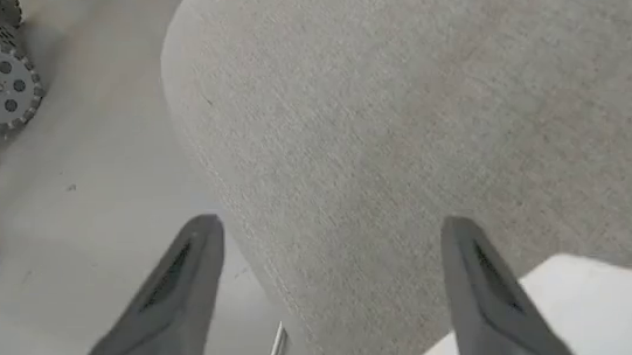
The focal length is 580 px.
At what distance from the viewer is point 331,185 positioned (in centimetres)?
24.2

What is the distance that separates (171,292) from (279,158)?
180mm

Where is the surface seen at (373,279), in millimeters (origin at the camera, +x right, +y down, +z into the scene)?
(21, 38, 213)

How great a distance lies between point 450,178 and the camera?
8.11 inches

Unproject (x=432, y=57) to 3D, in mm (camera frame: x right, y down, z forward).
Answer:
(48, -49, 232)

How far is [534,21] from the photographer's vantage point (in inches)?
8.23

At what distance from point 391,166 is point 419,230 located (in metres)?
0.03

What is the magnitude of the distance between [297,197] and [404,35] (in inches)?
3.33

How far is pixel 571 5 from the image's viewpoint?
20.3 cm

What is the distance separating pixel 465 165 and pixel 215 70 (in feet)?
0.58

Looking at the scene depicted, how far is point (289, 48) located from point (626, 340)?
207 millimetres

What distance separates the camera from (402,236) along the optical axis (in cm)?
21.1

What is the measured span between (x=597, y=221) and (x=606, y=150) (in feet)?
0.08

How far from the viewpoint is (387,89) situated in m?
0.24

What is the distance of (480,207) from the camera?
194mm

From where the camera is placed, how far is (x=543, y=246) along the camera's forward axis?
175 millimetres

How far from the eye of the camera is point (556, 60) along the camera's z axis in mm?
197

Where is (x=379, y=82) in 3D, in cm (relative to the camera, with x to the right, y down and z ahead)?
(2.7, -4.1, 24.6)
